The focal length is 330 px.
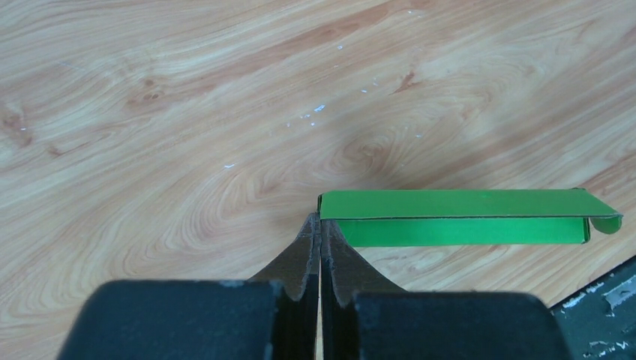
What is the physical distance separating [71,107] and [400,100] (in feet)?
0.783

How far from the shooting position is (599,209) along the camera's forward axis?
0.134m

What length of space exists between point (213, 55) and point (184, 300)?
24.6 cm

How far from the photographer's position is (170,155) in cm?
22.8

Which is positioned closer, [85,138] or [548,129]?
[85,138]

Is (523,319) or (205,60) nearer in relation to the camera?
(523,319)

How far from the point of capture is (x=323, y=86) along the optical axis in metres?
0.248

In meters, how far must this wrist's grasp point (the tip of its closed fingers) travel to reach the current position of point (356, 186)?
0.094

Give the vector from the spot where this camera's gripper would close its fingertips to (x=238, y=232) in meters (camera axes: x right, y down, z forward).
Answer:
(-0.058, 0.017, 0.076)

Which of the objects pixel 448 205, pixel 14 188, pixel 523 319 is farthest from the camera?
pixel 14 188

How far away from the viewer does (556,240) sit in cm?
15.2

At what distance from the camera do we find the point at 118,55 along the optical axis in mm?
234

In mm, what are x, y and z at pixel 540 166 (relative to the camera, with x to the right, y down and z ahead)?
(174, -14, 258)

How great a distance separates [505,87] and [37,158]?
354 mm

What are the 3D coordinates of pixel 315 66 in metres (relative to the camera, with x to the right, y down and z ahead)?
(-0.007, -0.090, 0.250)

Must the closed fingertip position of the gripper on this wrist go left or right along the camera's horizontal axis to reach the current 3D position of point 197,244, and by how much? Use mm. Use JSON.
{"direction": "left", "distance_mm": 85}

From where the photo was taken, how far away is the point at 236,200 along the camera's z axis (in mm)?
228

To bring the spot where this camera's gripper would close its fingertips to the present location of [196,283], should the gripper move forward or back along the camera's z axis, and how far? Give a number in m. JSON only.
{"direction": "back", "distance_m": 0.115}

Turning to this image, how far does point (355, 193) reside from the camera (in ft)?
0.477

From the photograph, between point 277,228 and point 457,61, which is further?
point 457,61

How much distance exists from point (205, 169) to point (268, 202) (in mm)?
51

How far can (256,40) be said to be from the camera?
248 mm

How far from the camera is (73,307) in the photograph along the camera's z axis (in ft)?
0.677

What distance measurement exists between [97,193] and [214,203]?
7.8 centimetres

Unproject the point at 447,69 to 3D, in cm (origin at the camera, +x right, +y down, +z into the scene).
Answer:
(10.0, -9.2, 26.2)

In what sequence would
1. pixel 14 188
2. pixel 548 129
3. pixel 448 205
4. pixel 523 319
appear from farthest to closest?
1. pixel 548 129
2. pixel 14 188
3. pixel 448 205
4. pixel 523 319

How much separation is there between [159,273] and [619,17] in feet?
1.431
